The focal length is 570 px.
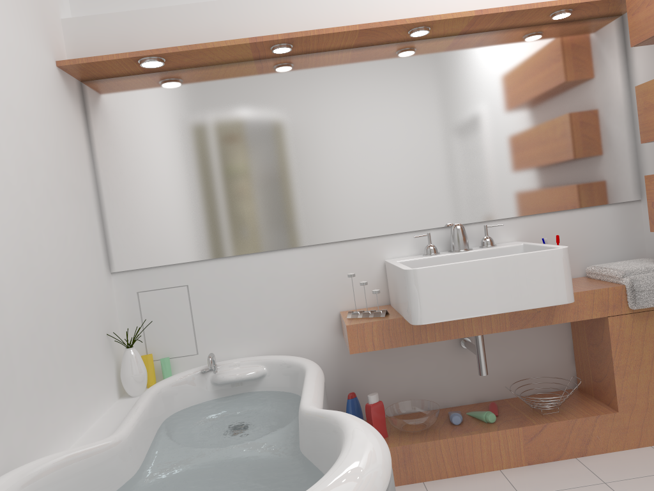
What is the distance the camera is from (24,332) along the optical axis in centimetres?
178

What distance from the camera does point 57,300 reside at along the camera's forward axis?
2038 millimetres

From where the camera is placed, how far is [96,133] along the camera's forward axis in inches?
103

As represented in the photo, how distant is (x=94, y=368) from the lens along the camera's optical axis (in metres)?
2.29

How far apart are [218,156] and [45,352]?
1.16 metres

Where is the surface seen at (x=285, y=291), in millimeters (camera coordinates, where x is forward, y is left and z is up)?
(2689, 199, -220)

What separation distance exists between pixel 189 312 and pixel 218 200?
547mm

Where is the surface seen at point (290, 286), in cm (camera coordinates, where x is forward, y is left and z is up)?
(269, 17, -19)

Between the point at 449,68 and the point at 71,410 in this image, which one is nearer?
the point at 71,410

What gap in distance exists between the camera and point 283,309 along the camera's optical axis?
8.83 ft

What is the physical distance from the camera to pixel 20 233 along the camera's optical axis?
1.84 metres

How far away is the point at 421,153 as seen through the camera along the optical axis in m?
2.68

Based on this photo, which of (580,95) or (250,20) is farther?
(580,95)

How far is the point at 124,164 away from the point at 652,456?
8.59 feet

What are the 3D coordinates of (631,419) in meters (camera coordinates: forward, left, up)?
(2.43, -1.31, -0.74)

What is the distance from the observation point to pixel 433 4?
2.53 meters

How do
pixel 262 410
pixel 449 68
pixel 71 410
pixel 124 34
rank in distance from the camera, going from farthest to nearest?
pixel 449 68 → pixel 124 34 → pixel 262 410 → pixel 71 410

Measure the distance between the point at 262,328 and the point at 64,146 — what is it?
1.17m

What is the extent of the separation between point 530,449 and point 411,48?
6.13 feet

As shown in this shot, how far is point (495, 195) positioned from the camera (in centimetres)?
271

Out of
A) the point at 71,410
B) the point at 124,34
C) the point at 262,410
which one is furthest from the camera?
the point at 124,34

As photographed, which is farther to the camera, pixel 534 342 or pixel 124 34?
pixel 534 342

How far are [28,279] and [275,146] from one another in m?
1.23
